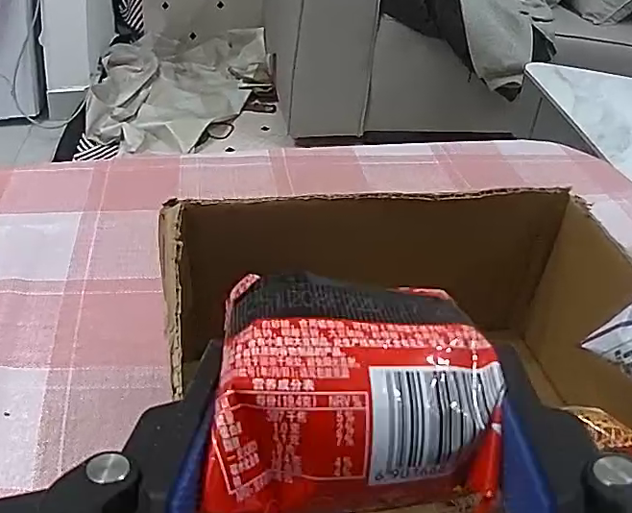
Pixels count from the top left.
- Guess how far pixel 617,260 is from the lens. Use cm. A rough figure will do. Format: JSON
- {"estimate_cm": 29}
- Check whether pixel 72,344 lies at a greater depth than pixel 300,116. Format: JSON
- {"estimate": false}
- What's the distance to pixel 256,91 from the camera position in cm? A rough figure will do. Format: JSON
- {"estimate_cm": 201}
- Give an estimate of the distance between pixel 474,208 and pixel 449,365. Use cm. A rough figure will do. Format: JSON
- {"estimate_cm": 23}
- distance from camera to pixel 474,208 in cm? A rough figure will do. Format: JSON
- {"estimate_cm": 32}
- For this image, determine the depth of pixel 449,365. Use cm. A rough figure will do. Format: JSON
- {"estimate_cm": 10}
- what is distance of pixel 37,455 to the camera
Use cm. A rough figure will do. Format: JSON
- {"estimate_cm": 30}
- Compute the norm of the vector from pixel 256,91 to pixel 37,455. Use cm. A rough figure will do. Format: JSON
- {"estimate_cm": 184}
